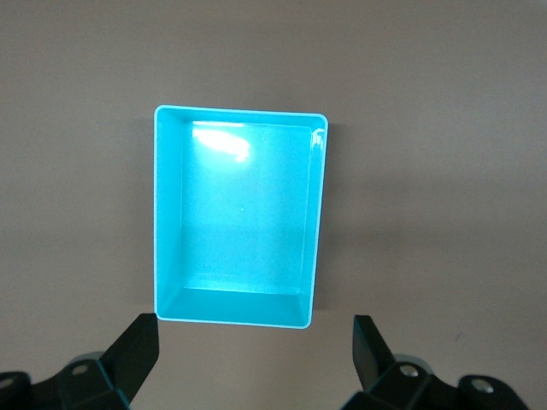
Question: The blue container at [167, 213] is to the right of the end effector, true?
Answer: no

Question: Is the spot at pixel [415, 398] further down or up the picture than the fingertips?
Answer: down

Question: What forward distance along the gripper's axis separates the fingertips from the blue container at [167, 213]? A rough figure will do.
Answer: roughly 0.36 m

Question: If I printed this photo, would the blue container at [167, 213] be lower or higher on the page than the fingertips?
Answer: higher

